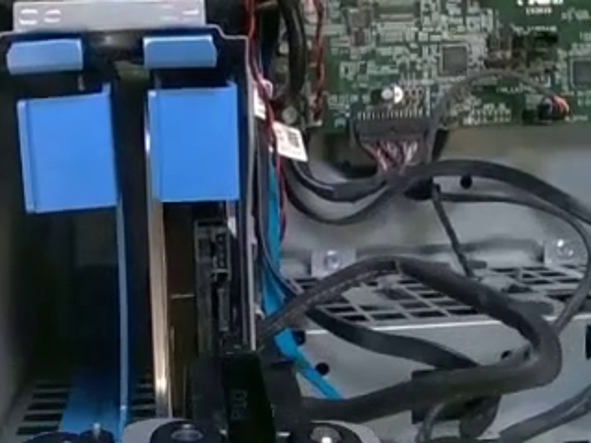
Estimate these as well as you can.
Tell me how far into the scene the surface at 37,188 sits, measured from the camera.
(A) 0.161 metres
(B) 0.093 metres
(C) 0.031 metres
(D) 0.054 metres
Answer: A
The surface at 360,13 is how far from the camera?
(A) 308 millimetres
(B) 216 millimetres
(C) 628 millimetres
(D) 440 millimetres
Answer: A
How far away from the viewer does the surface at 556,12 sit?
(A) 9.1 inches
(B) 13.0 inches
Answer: B
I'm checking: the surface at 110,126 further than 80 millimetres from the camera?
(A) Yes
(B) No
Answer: A
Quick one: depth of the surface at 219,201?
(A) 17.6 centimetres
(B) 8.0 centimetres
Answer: A
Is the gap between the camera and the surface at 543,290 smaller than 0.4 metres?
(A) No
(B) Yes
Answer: B
